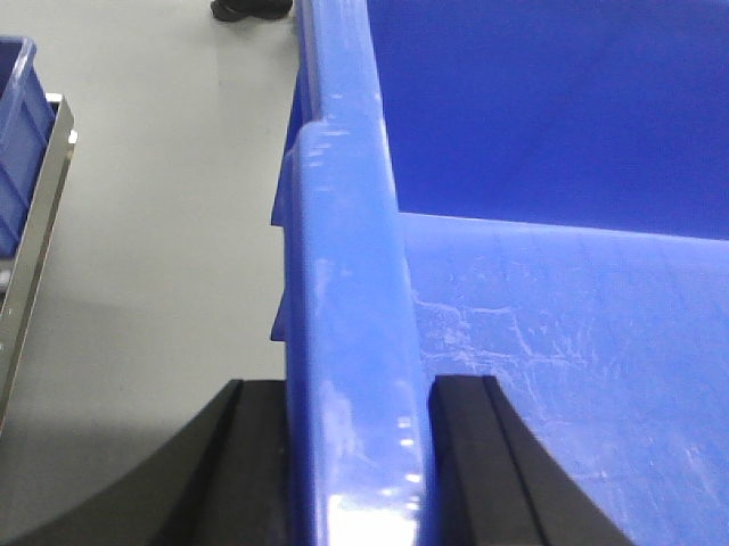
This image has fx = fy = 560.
<question>distance camera the blue bin at (342, 228)
Report lengths in centimetres. A rough figure will do. Leave out the unit.</question>
<answer>12</answer>
<question>distance camera the surface at (599, 245)
Report lengths in centimetres. A rough figure will do. Leave out the unit.</question>
<answer>39</answer>
<question>distance camera the surface at (310, 264)
Report lengths in centimetres. A rough figure will do. Leave out the unit.</question>
<answer>11</answer>
<question>distance camera the surface at (420, 304)
Report lengths in centimetres. A rough figure will do. Leave out the unit.</question>
<answer>31</answer>
